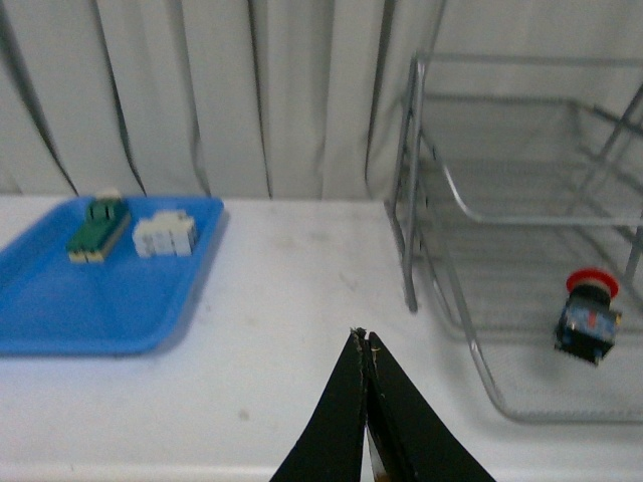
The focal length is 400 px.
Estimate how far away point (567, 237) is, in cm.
62.3
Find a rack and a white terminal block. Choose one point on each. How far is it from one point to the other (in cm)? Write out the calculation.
Rack: pixel (410, 201), depth ≈ 47.8 cm
White terminal block: pixel (165, 232), depth ≈ 53.7 cm
Difference in the image plane ≈ 31.7 cm
Depth difference = 53.7 - 47.8 = 5.9 cm
Distance = √(difference in the image plane² + depth difference²) = √(31.7² + 5.9²) = 32.2 cm
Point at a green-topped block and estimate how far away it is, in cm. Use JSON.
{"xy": [97, 228], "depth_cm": 55.9}
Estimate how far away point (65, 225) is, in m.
0.62
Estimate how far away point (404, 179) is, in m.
0.63
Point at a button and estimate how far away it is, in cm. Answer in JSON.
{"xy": [589, 318], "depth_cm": 29.9}
